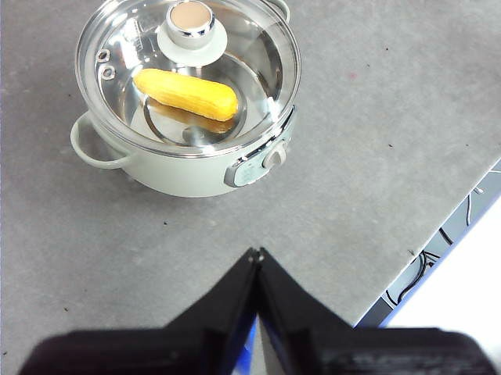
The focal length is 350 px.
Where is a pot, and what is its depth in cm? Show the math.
Pixel: (189, 169)
Edge pixels: (83, 98), (293, 98)
Span in pixels = 293 - 83 = 210 px
Physical span ≈ 21.7 cm
Distance = focal length × physical span / span in pixels = 350 × 21.7 / 210 = 36.2 cm
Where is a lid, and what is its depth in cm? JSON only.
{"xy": [258, 48], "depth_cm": 45.5}
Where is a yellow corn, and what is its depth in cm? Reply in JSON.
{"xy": [187, 92], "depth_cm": 42.9}
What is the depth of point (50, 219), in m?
0.45
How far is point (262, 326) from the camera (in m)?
0.11
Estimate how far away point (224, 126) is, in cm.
47.1
